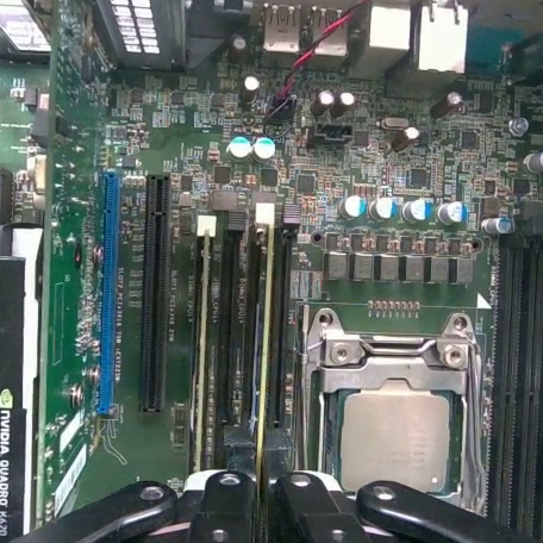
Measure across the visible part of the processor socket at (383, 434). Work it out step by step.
Physical size ≈ 4.4 cm
Endpoints: (341, 434), (449, 436)
Size in the image = sqrt((449 - 341)^2 + (436 - 434)^2) = 108 px
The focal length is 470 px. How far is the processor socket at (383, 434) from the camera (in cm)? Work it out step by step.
Distance from the camera = focal length * physical size / size in the image = 470 * 4.4 / 108 = 19.1 cm
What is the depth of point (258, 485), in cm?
12.2
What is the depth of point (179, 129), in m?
0.18
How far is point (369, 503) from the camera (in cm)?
9.7
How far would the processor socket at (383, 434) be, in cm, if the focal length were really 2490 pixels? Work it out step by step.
Distance from the camera = focal length * physical size / size in the image = 2490 * 4.4 / 108 = 101.4 cm
